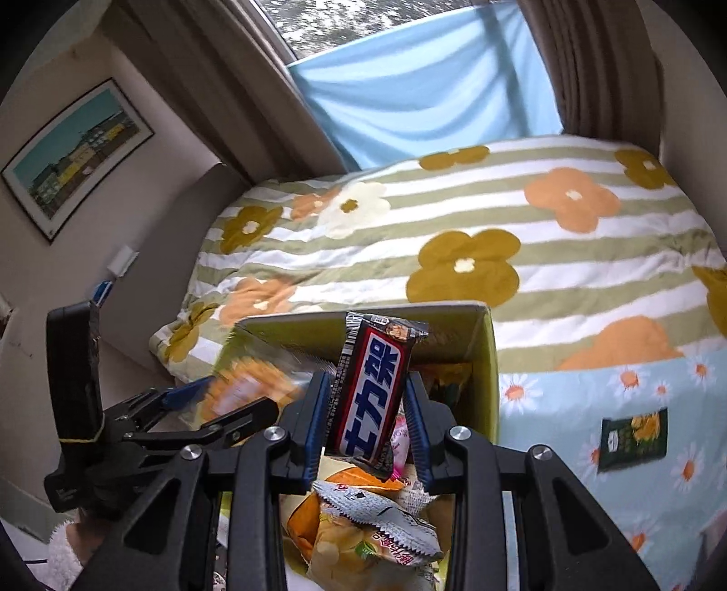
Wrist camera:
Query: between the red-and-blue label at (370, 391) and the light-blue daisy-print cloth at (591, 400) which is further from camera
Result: The light-blue daisy-print cloth.
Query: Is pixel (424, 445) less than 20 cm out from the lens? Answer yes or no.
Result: Yes.
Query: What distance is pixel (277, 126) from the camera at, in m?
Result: 1.087 m.
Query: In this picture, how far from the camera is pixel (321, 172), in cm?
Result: 131.1 cm.
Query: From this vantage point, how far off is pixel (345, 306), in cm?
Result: 71.4 cm.
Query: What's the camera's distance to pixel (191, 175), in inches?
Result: 42.8 in.
